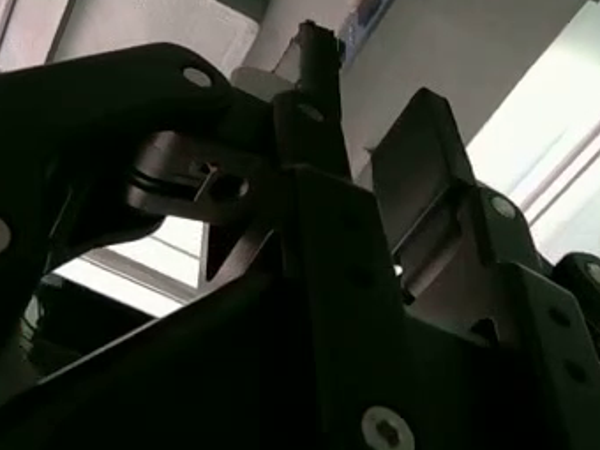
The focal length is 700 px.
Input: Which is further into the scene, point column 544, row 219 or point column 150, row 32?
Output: Point column 544, row 219
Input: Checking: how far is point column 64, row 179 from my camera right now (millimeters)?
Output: 88 mm
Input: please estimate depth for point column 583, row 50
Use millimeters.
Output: 194 mm
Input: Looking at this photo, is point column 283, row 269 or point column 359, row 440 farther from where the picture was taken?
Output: Point column 283, row 269
